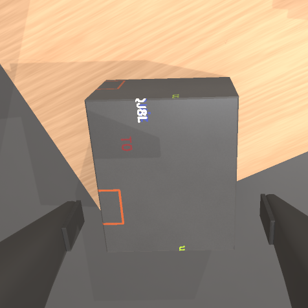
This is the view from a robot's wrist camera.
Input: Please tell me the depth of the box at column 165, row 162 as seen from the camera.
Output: 20.1 centimetres.
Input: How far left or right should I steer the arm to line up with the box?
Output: 0.5 centimetres to the left.
